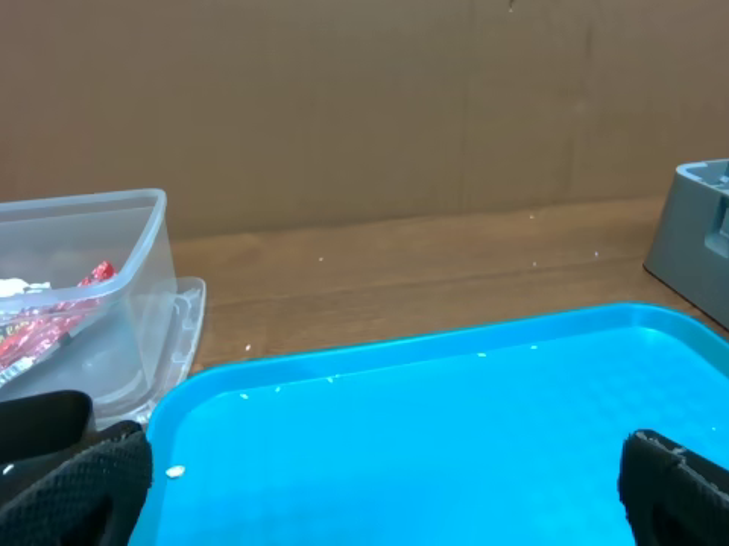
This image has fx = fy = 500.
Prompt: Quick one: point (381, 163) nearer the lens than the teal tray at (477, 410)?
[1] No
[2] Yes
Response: [1] No

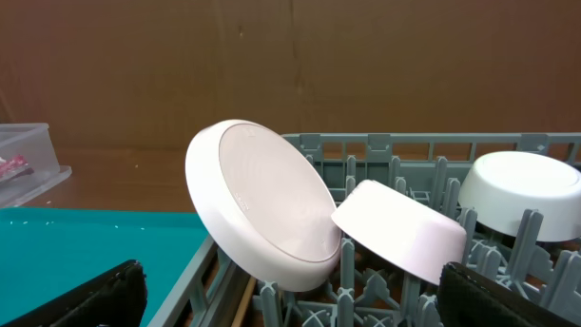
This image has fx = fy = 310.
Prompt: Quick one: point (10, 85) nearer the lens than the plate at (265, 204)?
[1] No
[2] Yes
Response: [1] No

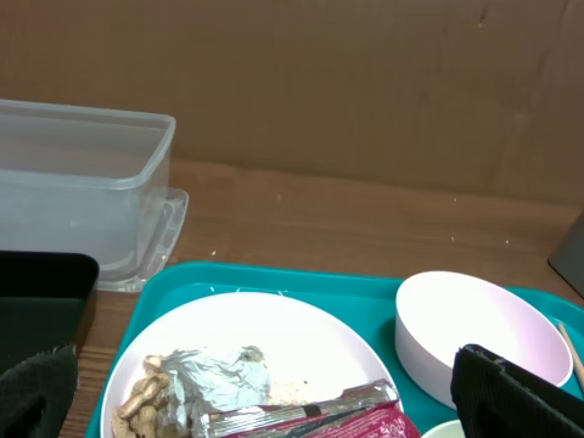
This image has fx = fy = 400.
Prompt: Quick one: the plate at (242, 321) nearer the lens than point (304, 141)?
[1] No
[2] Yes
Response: [2] Yes

